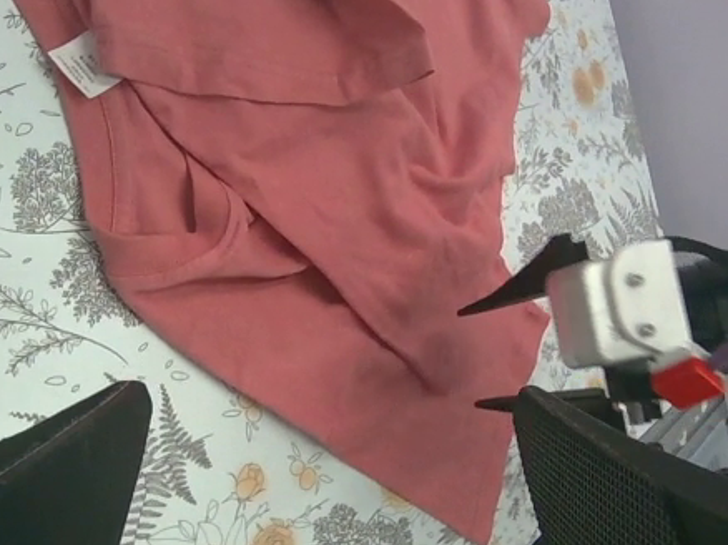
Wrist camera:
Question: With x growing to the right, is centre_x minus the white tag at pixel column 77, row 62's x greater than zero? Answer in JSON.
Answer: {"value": "yes"}

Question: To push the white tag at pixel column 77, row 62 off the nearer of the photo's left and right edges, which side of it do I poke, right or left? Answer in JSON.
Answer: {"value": "right"}

